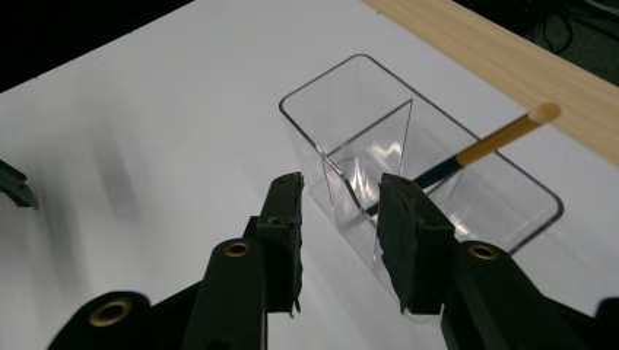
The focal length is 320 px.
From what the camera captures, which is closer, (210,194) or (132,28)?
(210,194)

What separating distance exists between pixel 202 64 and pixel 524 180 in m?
0.340

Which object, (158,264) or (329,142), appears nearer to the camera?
(329,142)

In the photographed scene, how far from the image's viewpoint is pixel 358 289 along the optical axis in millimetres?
213

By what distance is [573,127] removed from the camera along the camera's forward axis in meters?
0.278

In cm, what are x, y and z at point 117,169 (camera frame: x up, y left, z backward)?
(0.5, 18.5, -30.5)

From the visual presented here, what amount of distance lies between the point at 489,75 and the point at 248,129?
0.249m

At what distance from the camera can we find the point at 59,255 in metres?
0.267

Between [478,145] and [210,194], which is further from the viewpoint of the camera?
[210,194]

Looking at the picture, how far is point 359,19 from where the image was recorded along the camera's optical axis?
36.1 centimetres

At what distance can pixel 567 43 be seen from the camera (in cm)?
121.7

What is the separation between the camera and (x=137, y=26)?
1.526 ft

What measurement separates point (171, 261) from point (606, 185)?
1.071 ft

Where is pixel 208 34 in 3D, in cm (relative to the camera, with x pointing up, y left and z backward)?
(17.5, 12.6, -39.2)

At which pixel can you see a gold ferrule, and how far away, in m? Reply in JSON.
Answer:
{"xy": [467, 149], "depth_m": 0.143}

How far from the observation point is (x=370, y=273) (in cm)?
21.8

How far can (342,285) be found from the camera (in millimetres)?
217

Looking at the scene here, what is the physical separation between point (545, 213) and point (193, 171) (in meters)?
0.258
